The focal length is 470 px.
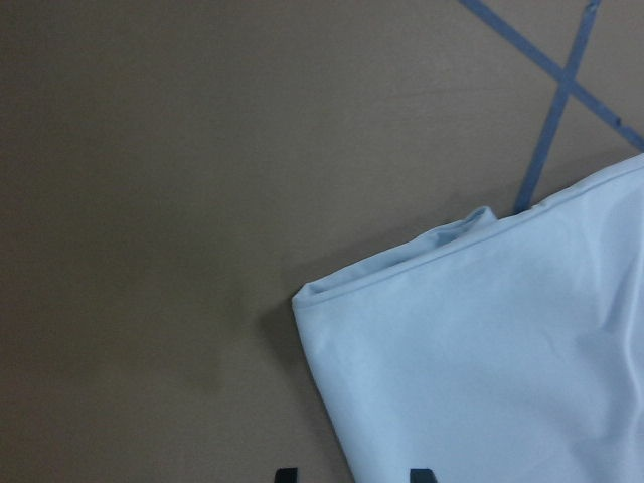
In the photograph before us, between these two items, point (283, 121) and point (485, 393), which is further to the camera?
point (485, 393)

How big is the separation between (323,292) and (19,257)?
136 millimetres

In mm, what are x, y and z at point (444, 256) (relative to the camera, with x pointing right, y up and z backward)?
(69, -7, -264)

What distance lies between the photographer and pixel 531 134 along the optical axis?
0.305m

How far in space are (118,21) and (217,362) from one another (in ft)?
0.539

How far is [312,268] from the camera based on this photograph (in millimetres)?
243

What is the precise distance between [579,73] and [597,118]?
0.111 feet

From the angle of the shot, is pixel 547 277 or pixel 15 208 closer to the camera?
pixel 15 208

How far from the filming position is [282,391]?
0.767 feet

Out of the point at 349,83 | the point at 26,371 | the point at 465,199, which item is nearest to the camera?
the point at 26,371

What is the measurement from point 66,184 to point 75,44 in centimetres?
6.2

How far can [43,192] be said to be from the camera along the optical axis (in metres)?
0.199

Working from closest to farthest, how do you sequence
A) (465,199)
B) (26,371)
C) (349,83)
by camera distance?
(26,371) → (349,83) → (465,199)

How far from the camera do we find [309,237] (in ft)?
0.797

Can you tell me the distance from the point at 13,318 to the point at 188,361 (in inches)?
2.92

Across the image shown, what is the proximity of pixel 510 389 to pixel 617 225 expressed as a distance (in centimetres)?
13.6

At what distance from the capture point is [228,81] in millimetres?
231

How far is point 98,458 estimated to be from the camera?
20.3 centimetres

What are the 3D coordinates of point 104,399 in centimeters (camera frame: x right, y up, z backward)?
(-9.6, -6.8, -20.5)

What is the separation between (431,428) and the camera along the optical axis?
25.5cm

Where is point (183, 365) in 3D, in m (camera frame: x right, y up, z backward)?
(-0.064, -0.056, -0.217)

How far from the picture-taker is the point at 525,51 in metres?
0.307

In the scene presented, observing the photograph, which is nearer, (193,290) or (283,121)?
(193,290)
